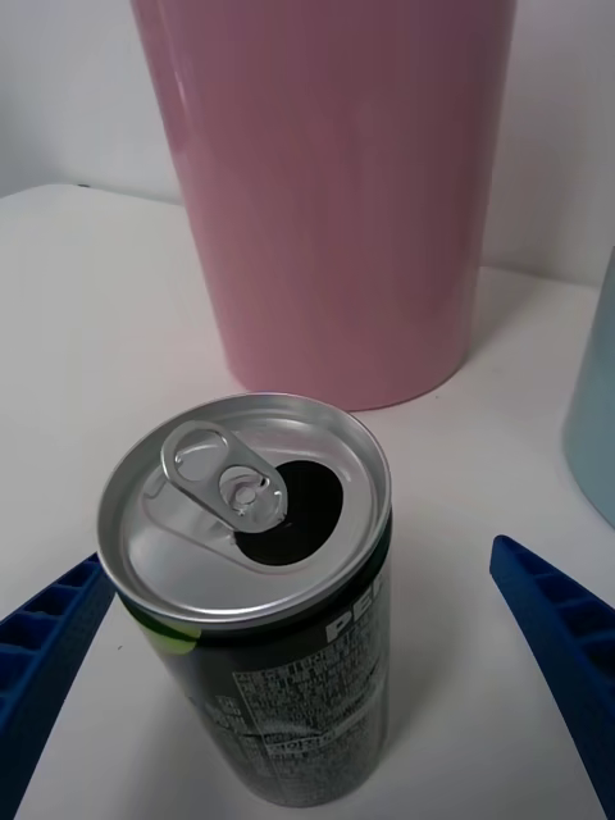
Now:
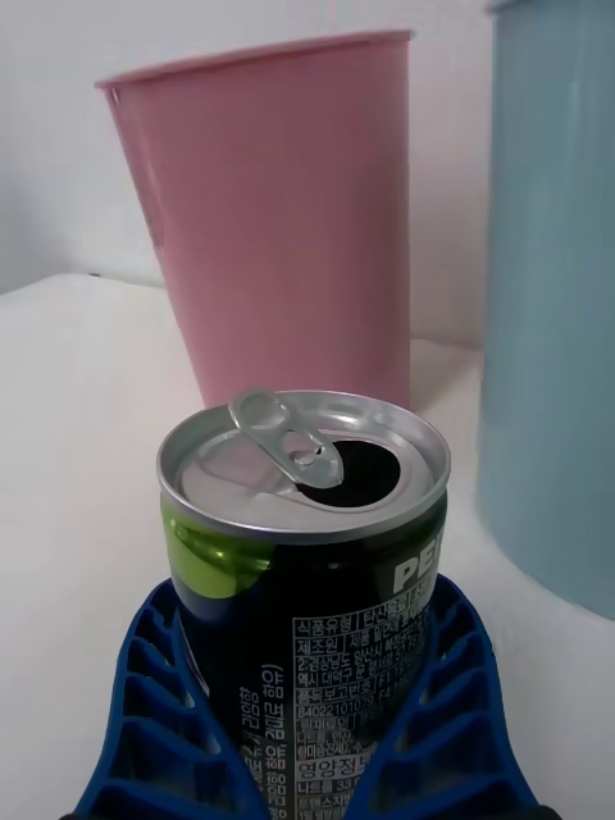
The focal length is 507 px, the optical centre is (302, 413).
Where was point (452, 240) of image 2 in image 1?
[530, 137]
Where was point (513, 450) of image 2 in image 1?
out of view
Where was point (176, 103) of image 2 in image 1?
out of view
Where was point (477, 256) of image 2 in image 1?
[559, 159]
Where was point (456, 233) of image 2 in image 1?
[536, 128]
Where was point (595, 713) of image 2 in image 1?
out of view
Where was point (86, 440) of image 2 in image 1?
[73, 371]
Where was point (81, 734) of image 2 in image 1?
[64, 759]
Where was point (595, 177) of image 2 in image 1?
out of view
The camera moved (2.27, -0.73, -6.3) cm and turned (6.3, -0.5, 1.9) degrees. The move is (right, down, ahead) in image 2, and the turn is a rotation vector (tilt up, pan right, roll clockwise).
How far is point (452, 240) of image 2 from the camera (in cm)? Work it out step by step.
In image 1: (530, 137)
Lens distortion: small
Without the rotation = (530, 137) rotated by (-6.3, 0.5, -1.9) degrees = (515, 198)
Disparity in x = 515 − 452 = 63 px
Pixels from centre = 515 − 302 = 213 px
Depth = (focal length × move right − pixels from centre × move ahead) / disparity = (507 × 2.27 − 213 × (-6.3)) / 63 = (1150.89 − (-1341.9)) / 63 = 2492.79 / 63 = 39.6 cm
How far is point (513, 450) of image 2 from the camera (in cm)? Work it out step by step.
In image 1: out of view, so can't triangulate
Estimated depth ≈ 21.2 cm
